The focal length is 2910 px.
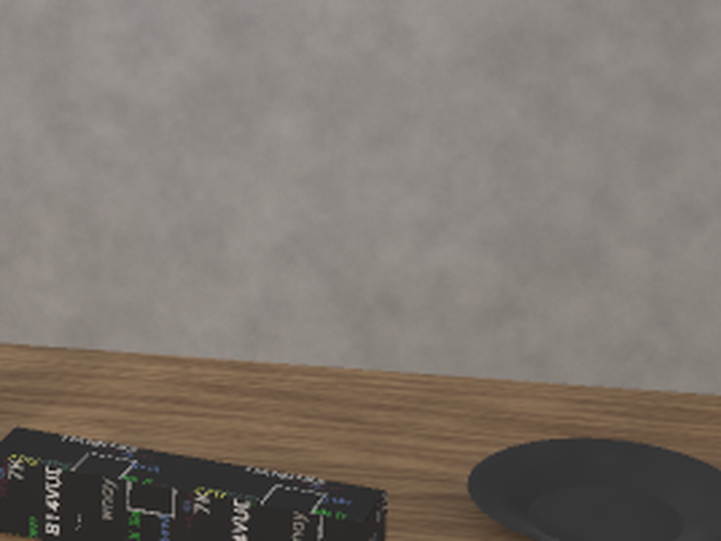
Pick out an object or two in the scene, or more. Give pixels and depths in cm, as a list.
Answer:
- plate (609, 499): 152.4 cm

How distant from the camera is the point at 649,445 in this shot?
1.559 metres

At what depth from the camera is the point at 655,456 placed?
155.1 centimetres

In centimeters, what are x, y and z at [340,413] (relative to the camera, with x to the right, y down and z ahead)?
(-1.1, 7.9, 162.5)

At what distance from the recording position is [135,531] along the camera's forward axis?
4.697 feet

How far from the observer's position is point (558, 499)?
1.520m

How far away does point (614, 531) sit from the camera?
1.487 m

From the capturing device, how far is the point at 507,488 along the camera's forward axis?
151.3cm

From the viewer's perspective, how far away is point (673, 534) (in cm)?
148.7

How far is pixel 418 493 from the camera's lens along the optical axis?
152.7 centimetres

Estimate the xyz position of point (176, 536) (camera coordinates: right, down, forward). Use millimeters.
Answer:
(-90, 131, 1426)
